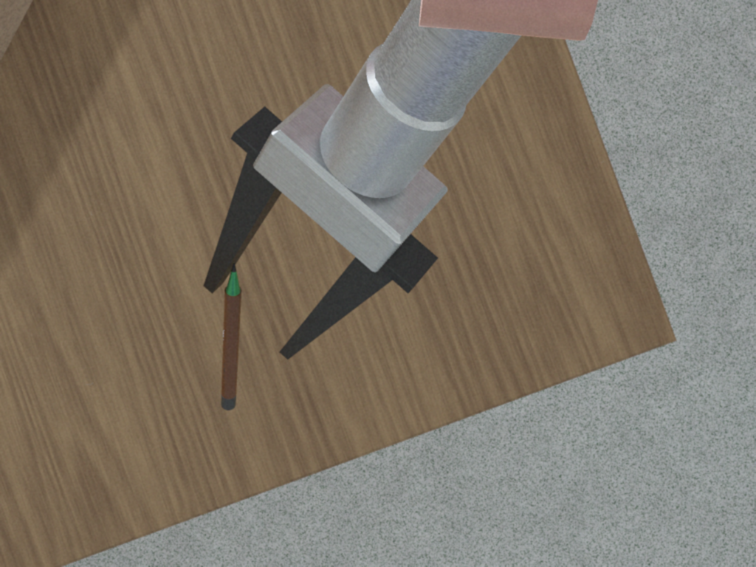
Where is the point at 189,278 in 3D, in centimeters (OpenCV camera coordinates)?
(-12.8, -0.3, 74.0)

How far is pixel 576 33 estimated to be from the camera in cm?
36.9

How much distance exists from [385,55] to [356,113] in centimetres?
2.9

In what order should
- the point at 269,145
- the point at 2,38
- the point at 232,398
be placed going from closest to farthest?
the point at 269,145 < the point at 232,398 < the point at 2,38

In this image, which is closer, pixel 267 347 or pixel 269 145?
pixel 269 145

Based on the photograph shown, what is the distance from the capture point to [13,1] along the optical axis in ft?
2.350

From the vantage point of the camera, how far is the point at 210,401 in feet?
2.424

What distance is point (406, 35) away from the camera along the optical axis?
39.7 centimetres

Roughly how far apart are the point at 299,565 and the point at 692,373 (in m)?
0.633

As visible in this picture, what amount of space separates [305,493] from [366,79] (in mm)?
1216

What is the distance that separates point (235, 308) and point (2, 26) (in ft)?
0.912

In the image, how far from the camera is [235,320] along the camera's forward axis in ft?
1.985

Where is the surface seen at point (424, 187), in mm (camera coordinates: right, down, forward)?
(21, -42, 479)

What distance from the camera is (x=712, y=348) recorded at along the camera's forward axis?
1.575 m

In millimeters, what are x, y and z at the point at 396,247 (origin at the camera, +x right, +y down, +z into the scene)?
(8, -15, 465)

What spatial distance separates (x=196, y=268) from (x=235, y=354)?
129mm

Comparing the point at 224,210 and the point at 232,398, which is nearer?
the point at 232,398

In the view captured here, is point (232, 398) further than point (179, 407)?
No

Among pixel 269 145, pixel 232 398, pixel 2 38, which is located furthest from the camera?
pixel 2 38

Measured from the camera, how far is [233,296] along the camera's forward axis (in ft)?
1.935

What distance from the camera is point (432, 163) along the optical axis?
74.1cm

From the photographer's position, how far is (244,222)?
535 millimetres

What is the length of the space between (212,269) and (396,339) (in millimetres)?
195
